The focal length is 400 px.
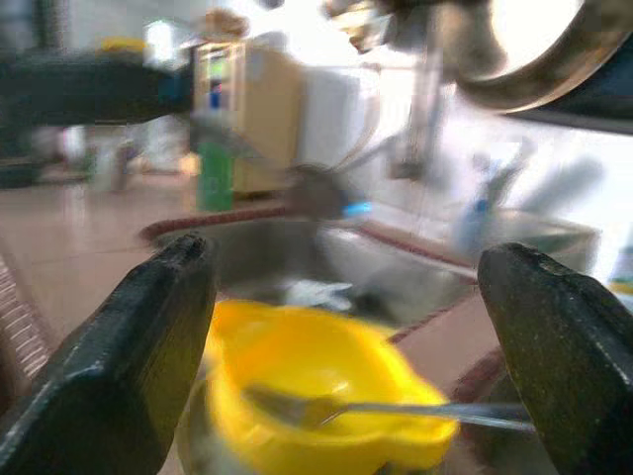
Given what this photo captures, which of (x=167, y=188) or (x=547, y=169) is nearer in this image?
(x=547, y=169)

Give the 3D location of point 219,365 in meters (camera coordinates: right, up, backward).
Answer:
(-0.047, -0.065, -0.193)

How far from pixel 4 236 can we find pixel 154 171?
495 millimetres

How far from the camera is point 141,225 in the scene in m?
0.584

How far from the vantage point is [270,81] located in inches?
29.79

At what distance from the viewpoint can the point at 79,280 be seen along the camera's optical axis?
1.328ft

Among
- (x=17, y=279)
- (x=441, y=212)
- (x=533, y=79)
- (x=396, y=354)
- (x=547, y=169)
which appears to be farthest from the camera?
(x=441, y=212)

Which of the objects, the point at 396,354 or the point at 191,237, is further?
the point at 396,354

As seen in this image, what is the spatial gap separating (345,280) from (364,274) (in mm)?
47

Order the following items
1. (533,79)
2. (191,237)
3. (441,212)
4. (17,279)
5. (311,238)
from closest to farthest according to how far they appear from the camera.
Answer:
(191,237)
(17,279)
(533,79)
(441,212)
(311,238)

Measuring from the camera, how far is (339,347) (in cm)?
25.2

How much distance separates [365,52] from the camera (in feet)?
1.675

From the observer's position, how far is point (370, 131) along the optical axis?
74.0 cm

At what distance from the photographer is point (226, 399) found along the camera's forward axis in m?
0.183

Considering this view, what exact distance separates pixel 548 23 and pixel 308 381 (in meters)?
0.458

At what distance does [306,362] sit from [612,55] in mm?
461

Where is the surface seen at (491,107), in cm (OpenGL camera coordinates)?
(23.9, 16.8, -54.5)

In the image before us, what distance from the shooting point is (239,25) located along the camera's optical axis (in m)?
0.827

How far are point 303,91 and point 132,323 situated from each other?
0.832 metres

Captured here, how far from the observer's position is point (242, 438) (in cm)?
17.5

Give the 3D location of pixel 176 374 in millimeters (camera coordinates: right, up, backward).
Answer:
(-26, -27, -74)

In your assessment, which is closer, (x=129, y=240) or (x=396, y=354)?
(x=396, y=354)

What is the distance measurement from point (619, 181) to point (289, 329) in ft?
1.549
